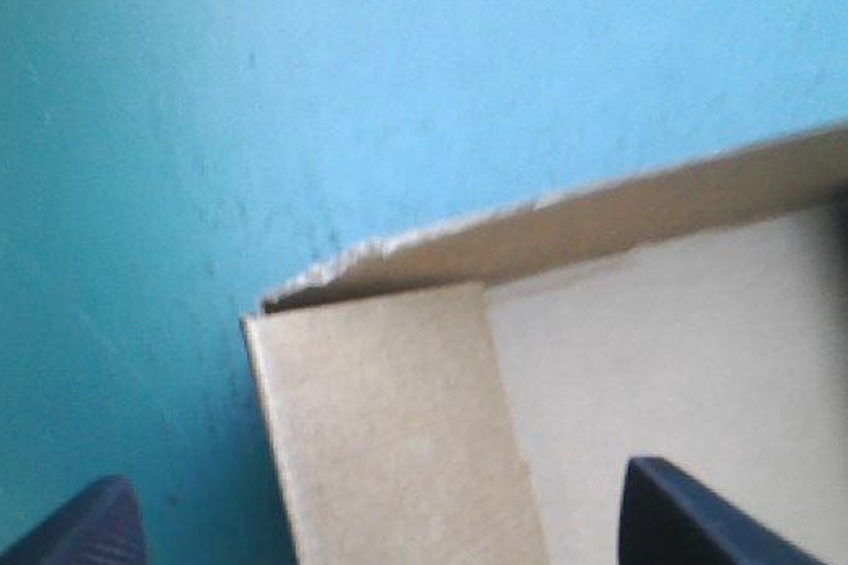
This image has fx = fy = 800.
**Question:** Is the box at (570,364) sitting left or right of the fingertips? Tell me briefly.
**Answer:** Easy: right.

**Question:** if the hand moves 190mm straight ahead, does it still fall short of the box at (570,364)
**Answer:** no

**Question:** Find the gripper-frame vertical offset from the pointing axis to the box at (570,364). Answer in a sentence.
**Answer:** Go 36mm down.

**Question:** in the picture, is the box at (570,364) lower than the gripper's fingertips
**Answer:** No.

